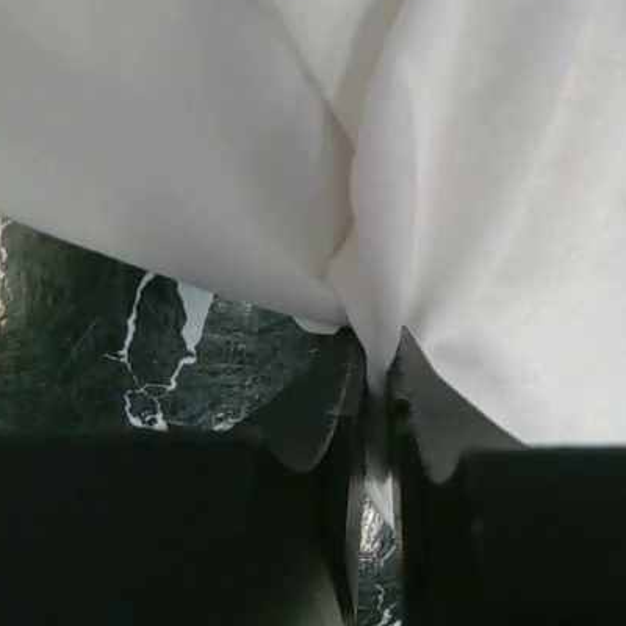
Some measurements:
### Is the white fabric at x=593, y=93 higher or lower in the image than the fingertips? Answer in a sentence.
In the image, the white fabric at x=593, y=93 appears higher than the fingertips.

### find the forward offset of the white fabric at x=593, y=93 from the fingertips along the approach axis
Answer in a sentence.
Moving straight along its axis, the tool tip reaches the level of the white fabric at x=593, y=93 after 2.0 inches.

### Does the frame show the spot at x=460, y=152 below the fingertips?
No.

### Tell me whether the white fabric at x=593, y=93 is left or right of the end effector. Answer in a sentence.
Horizontally, the white fabric at x=593, y=93 is offset from the gripper to the right.

